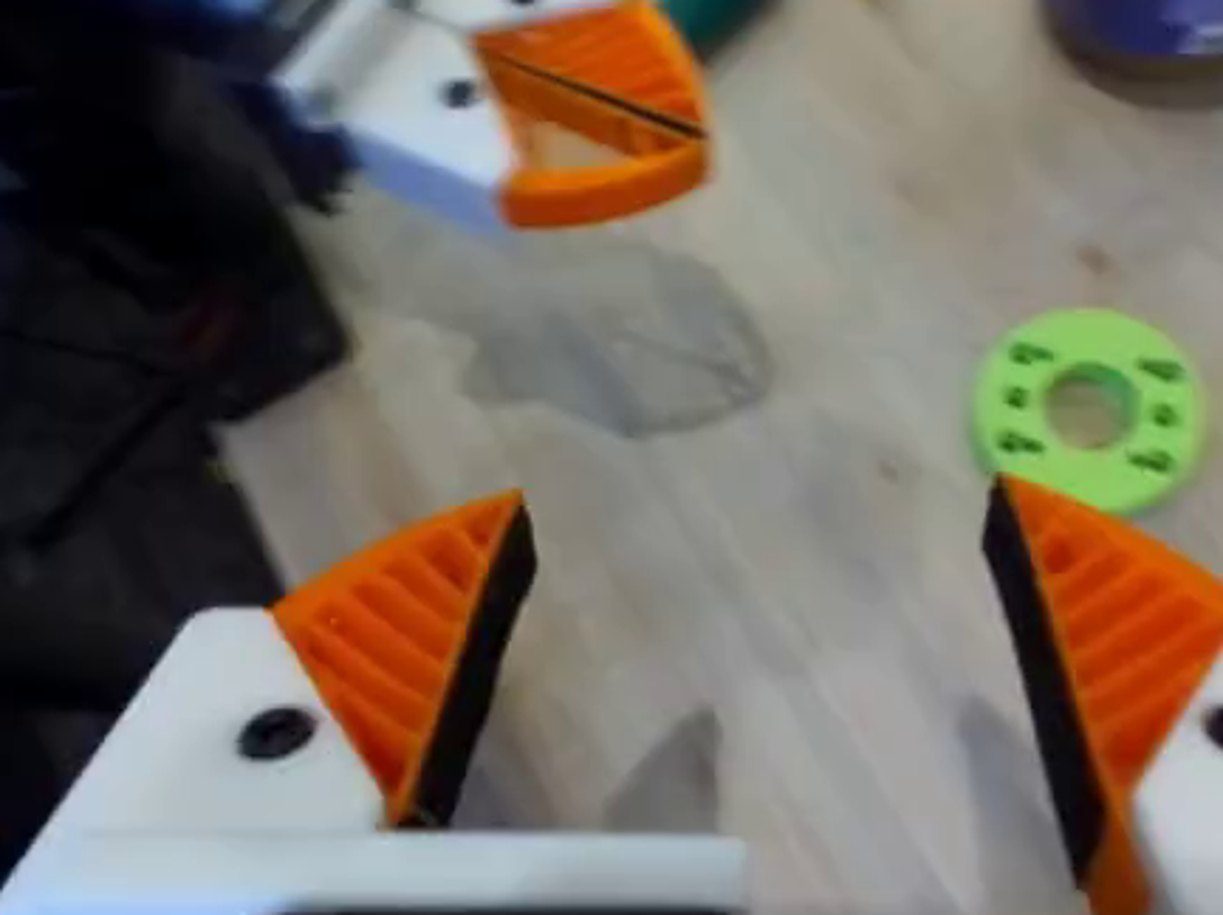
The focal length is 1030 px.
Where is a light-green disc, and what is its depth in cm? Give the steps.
Position in the image: (1094, 345)
Edges: (980, 366), (1202, 442)
Span in pixels = √((1202 − 980)² + (442 − 366)²) = 235 px
Real span ≈ 8.9 cm
Depth = focal length × real span / span in pixels = 1030 × 8.9 / 235 = 39.0 cm
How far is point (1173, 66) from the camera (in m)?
0.451
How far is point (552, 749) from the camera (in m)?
0.410
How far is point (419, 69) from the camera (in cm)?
29.3
